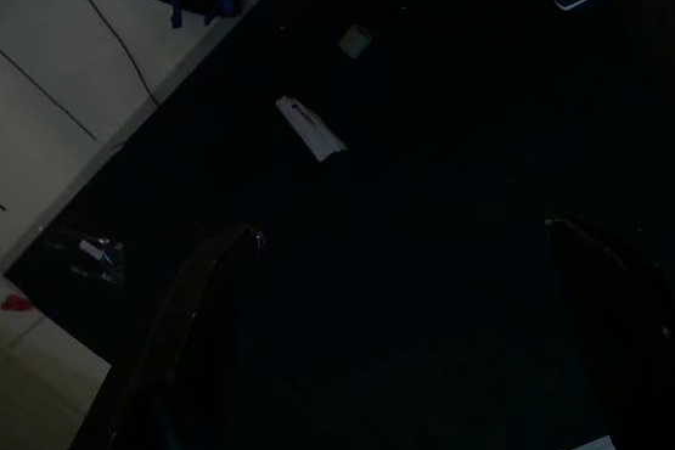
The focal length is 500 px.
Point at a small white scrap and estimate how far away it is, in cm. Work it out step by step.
Location: (321, 141)
Edges: (281, 98), (332, 154)
Size in the image = sqrt((332 - 281)**2 + (154 - 98)**2) = 76 px
Physical size ~ 7.5 cm
Distance = focal length * physical size / size in the image = 500 * 7.5 / 76 = 49.3 cm
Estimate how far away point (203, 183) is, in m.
0.546
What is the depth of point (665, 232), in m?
0.487
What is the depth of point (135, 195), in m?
0.568
